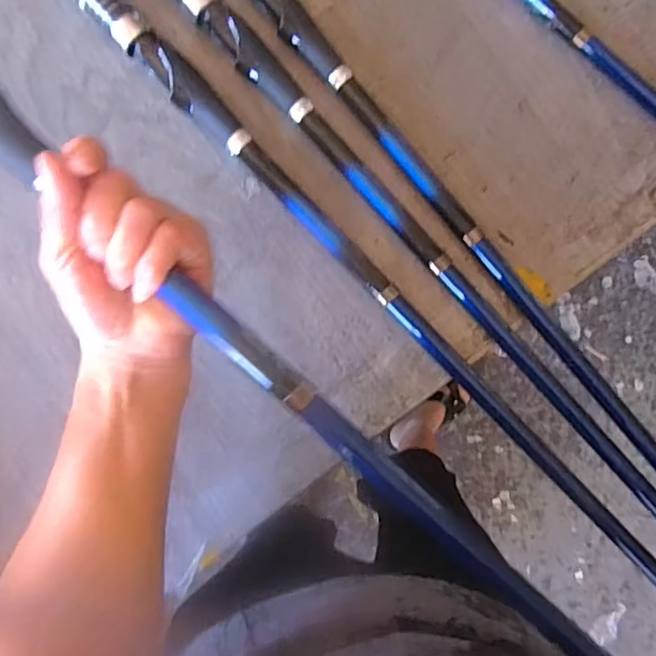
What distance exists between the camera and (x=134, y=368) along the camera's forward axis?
320 mm

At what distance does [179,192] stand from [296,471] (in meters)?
0.24

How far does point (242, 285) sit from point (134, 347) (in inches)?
6.37

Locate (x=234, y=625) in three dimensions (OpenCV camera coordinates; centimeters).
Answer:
(-6.0, 19.2, 39.6)

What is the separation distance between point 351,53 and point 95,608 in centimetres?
43.7

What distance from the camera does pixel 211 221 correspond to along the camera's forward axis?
0.47m

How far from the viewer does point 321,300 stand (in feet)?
1.56

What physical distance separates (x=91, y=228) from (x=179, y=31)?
25.6cm

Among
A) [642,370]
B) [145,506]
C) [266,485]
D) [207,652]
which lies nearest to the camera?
[145,506]

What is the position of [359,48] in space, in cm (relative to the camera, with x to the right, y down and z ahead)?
(2.8, -24.1, 48.7)

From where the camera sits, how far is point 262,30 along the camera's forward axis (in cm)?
46.6

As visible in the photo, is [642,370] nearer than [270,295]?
No

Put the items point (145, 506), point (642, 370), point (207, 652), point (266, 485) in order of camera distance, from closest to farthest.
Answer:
1. point (145, 506)
2. point (207, 652)
3. point (266, 485)
4. point (642, 370)

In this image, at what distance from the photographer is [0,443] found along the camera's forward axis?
448 millimetres

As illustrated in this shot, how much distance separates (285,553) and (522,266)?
1.433 ft

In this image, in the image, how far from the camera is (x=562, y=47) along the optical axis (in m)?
0.49

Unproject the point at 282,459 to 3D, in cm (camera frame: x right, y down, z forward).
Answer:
(-3.4, 10.0, 46.6)

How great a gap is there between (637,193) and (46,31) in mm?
512

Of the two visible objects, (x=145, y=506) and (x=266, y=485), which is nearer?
(x=145, y=506)

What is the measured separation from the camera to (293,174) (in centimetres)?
47.8

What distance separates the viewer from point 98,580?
293 mm

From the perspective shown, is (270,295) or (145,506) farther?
(270,295)

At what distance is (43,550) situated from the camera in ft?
0.97
